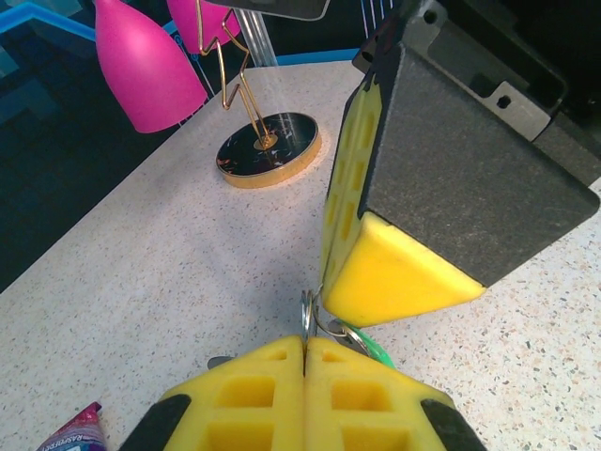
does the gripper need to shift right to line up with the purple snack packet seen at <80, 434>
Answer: no
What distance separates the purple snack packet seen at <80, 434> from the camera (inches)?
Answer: 11.4
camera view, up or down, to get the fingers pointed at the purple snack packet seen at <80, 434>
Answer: down
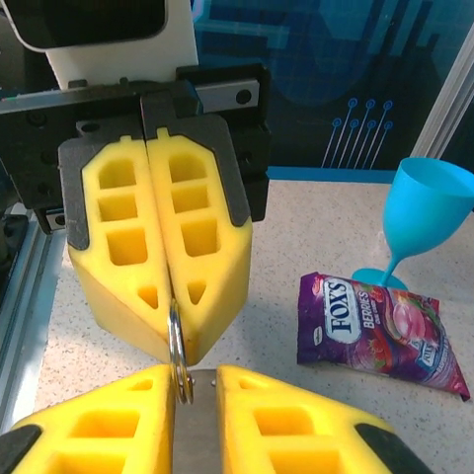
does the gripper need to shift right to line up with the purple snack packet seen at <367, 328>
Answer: yes
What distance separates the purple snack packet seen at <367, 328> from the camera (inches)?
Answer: 15.8
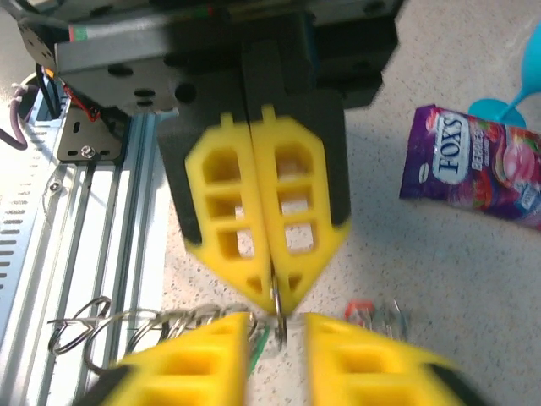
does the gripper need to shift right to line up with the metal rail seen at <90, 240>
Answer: no
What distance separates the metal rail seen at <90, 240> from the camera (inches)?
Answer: 13.0
